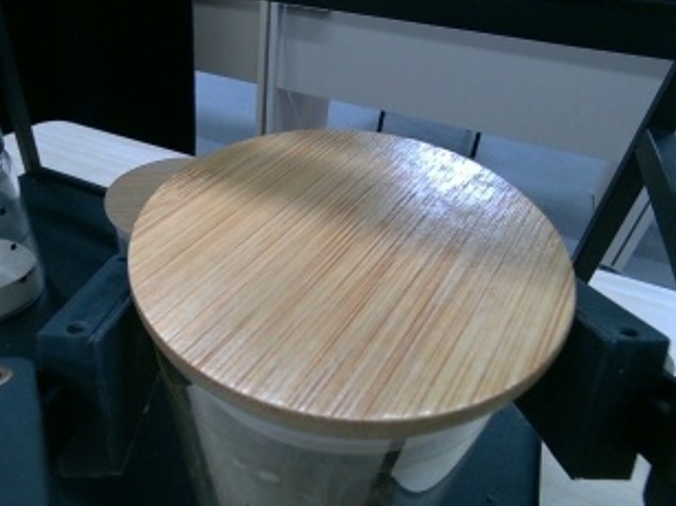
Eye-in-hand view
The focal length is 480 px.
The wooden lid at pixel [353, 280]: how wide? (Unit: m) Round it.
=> 0.05 m
